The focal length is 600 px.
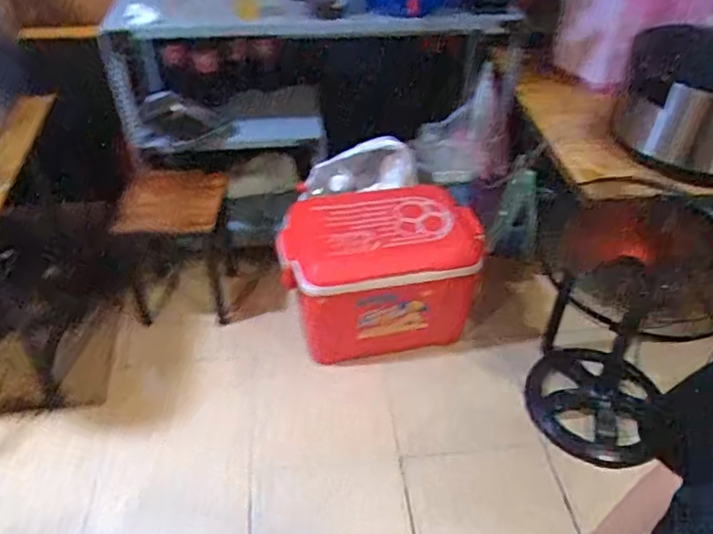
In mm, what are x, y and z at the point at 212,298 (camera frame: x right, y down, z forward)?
(-491, 109, 2059)

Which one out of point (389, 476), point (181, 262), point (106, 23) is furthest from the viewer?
point (181, 262)

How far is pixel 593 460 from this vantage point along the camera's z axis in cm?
166.6

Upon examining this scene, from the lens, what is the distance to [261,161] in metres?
2.098

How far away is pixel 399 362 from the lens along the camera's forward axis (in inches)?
73.92

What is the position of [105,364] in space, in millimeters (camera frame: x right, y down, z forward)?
(-740, 289, 1777)

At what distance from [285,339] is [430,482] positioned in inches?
24.79

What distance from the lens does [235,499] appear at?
1760mm

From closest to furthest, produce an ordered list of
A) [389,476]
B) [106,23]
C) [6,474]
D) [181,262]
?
[6,474] → [106,23] → [389,476] → [181,262]

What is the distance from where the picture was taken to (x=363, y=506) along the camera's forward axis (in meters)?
1.839

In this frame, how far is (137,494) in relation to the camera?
1.649 metres

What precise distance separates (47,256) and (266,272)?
0.729 m

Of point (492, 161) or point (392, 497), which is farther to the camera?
point (492, 161)

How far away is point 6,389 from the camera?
1718 mm

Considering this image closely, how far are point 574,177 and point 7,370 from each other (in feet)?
5.557

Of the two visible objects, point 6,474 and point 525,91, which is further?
point 525,91

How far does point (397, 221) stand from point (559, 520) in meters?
1.030

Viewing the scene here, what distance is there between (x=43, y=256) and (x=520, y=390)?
151.8 centimetres

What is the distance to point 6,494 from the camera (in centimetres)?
148.0

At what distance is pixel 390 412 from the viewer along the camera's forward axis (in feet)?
6.090

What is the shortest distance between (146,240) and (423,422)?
3.514 feet

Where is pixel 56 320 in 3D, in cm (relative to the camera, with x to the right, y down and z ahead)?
(-86.4, 15.4, 173.4)

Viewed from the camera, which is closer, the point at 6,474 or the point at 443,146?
the point at 6,474
